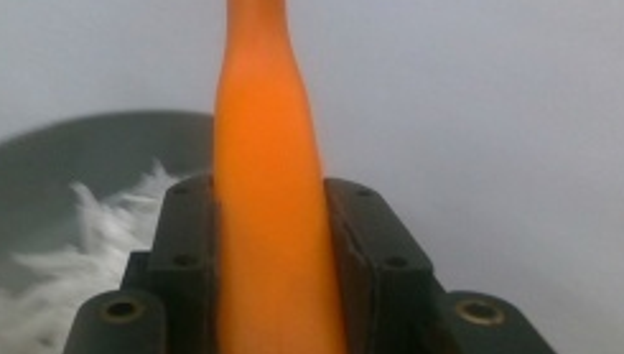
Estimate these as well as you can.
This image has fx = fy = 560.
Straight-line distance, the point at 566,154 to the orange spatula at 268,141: 0.140 m.
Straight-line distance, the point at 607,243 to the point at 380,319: 0.141 m.
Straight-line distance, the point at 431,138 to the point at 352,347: 0.151 m.
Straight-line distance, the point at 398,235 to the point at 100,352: 0.048 m.
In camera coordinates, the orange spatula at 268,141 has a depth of 0.119 m.
